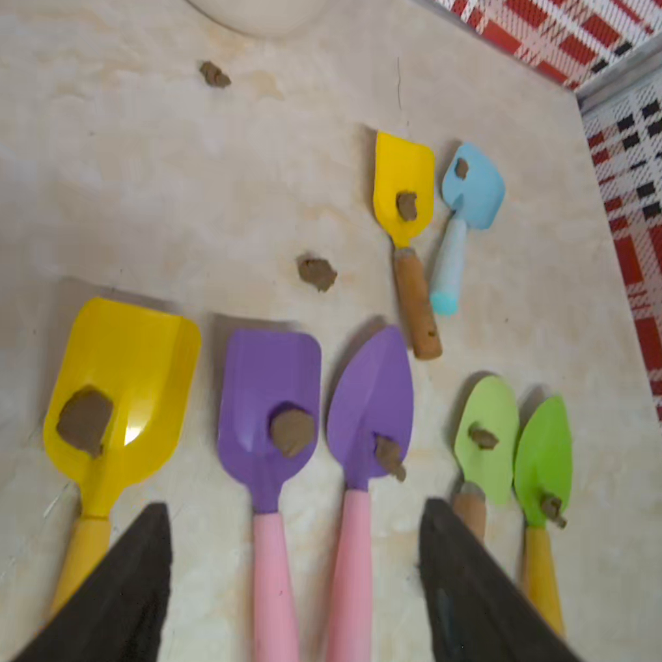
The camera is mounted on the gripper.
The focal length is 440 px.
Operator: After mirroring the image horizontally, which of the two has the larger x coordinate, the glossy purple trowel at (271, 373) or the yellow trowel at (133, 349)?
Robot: The yellow trowel.
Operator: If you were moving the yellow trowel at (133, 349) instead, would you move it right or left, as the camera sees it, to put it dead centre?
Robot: Right.
